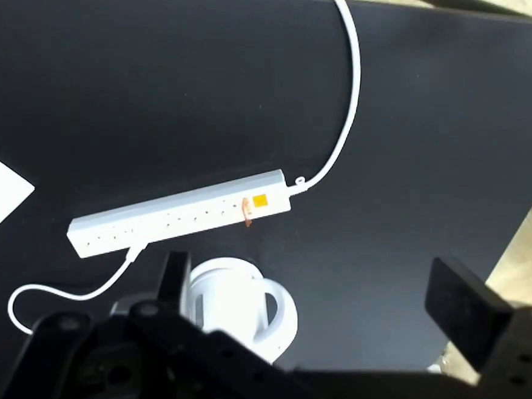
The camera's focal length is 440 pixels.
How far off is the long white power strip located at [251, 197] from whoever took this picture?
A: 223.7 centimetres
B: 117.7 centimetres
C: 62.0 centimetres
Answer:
C
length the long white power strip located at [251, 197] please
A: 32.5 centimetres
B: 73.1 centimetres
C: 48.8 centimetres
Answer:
A
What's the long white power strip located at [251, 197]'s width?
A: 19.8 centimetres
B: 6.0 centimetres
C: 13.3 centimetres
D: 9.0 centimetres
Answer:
B
